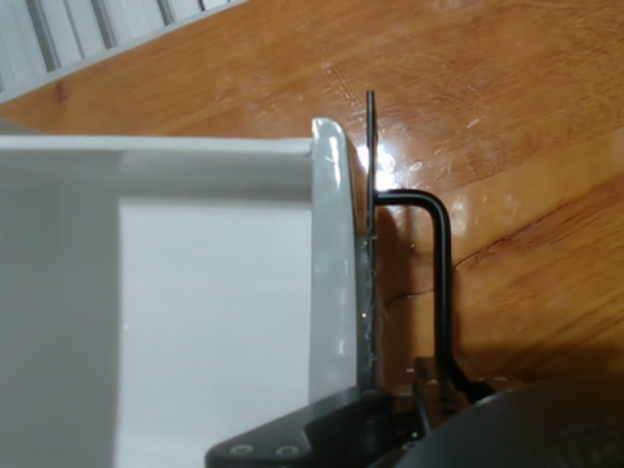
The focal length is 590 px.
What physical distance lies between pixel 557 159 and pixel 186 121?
9.49 inches

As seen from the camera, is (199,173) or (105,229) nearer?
(199,173)

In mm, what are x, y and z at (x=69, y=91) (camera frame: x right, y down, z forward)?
(-166, -98, 416)

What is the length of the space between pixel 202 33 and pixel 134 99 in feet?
0.210

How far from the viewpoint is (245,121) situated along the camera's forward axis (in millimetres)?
393

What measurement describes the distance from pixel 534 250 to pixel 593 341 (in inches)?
2.55

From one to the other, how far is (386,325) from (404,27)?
191 millimetres

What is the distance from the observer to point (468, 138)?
36.7cm

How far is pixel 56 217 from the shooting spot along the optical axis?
0.884 ft

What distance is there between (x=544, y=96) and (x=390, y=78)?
0.316 ft

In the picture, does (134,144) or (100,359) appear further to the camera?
(100,359)

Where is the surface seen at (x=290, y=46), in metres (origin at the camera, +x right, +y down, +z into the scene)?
(-0.014, -0.124, 0.389)

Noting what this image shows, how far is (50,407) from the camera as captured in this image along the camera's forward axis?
26.3 centimetres

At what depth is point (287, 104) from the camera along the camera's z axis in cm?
38.8

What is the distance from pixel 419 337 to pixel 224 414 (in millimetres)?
143

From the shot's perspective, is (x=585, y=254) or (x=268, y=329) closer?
(x=268, y=329)

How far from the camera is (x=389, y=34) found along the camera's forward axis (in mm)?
378

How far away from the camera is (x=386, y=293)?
1.223 feet

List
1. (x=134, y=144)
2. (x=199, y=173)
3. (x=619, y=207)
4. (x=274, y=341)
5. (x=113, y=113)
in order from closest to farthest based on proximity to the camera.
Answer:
(x=134, y=144) → (x=199, y=173) → (x=274, y=341) → (x=619, y=207) → (x=113, y=113)

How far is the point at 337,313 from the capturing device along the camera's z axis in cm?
18.7

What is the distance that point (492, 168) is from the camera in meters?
0.364

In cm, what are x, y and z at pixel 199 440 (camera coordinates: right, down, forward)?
(-5.2, 9.6, 27.9)

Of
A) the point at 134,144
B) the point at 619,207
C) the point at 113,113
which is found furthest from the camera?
the point at 113,113
